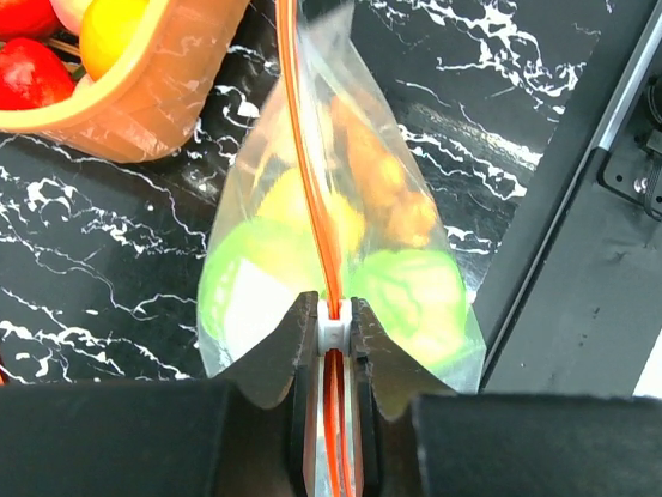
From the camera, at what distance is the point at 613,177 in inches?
15.98

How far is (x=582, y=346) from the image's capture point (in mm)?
400

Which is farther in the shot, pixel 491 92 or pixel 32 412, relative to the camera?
pixel 491 92

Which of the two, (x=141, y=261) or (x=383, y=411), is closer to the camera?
(x=383, y=411)

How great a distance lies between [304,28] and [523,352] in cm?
35.4

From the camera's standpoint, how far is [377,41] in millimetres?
422

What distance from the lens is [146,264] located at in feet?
1.339

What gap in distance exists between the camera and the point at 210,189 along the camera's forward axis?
41.3 centimetres

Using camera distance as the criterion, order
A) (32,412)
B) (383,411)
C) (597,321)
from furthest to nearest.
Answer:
(597,321) → (383,411) → (32,412)

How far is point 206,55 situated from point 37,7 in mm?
132

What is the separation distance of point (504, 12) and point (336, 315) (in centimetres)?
41.2

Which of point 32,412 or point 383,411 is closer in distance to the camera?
point 32,412

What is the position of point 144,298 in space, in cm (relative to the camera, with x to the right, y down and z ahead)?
(-16.1, 4.3, 40.6)

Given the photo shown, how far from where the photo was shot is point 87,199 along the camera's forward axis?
16.23 inches

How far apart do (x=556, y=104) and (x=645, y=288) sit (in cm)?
18.3

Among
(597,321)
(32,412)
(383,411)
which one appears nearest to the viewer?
(32,412)

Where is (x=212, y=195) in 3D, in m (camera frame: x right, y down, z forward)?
(-0.104, -0.046, 0.412)

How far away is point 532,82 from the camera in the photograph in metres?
0.420

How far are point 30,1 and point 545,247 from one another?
456mm

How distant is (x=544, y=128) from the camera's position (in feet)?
1.369

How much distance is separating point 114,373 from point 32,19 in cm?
28.6

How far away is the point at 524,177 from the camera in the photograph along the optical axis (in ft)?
1.358

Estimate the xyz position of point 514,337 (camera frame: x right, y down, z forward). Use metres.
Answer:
(0.161, 0.078, 0.404)
